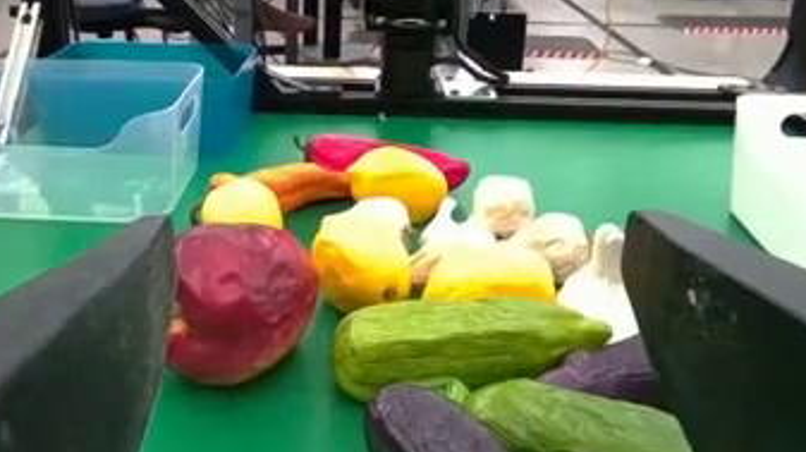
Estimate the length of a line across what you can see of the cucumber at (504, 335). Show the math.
True size ≈ 12.6 cm
Endpoints: (332, 357), (602, 323)
Apparent size = sqrt((602 - 332)^2 + (357 - 323)^2) = 272 px
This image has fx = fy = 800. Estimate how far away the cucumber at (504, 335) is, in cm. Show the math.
Distance from the camera = focal length * true size / apparent size = 800 * 12.6 / 272 = 37.1 cm
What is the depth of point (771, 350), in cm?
7.9
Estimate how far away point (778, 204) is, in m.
0.493
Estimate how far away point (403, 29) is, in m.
0.767
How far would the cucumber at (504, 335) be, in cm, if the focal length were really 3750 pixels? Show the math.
Distance from the camera = focal length * true size / apparent size = 3750 * 12.6 / 272 = 173.7 cm
